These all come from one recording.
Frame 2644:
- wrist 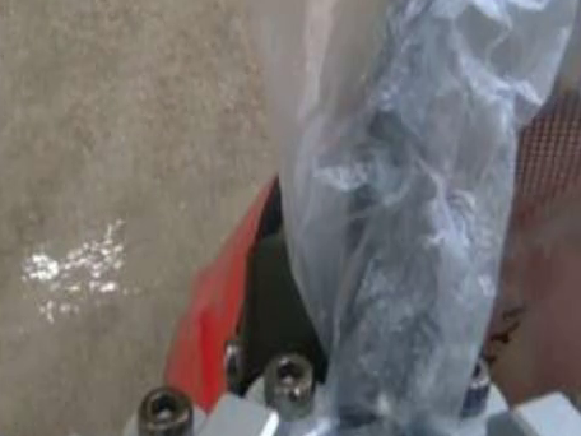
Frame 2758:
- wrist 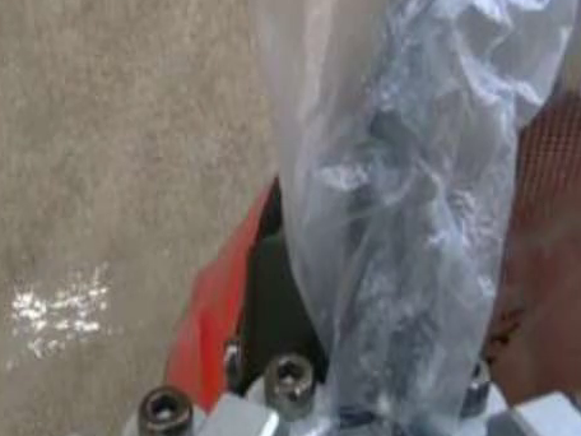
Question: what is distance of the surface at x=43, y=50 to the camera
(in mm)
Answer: 509 mm

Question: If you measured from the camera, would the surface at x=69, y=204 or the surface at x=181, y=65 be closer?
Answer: the surface at x=69, y=204

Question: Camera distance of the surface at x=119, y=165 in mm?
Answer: 504 mm

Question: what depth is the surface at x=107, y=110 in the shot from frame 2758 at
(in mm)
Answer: 513 mm

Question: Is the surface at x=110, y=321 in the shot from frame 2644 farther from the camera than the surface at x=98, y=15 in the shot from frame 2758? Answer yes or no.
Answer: no

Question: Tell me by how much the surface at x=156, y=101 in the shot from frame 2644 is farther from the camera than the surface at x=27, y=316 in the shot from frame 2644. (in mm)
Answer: 74 mm

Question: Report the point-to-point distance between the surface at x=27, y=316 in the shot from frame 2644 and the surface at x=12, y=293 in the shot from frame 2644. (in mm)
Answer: 15 mm

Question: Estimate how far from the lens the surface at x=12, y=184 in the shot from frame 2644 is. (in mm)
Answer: 427 mm

